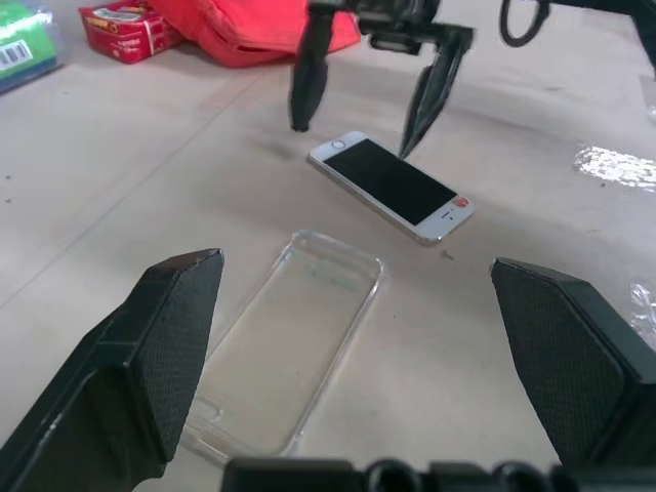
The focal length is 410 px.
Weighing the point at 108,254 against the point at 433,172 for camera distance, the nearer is the point at 108,254.
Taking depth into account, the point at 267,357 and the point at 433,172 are 18.2 centimeters apart.
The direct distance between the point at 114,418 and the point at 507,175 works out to 29.6 centimeters.
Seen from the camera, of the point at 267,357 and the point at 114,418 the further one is the point at 267,357.
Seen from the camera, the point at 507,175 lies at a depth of 29.4 centimeters.
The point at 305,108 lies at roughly 28.5 centimeters from the camera.
